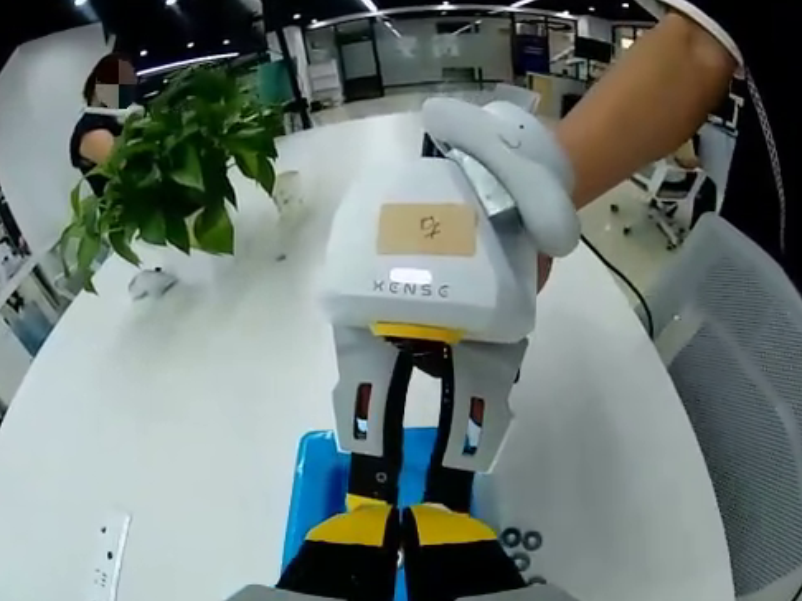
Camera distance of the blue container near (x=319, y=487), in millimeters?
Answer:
It's 247 millimeters away.
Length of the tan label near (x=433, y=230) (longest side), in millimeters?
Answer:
It's 25 millimeters long.
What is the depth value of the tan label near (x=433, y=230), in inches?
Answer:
Around 3.3 inches.
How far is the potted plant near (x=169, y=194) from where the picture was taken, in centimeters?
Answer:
The depth is 34.5 centimeters.
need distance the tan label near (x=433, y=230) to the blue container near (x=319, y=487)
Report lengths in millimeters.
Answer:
I get 223 millimeters.
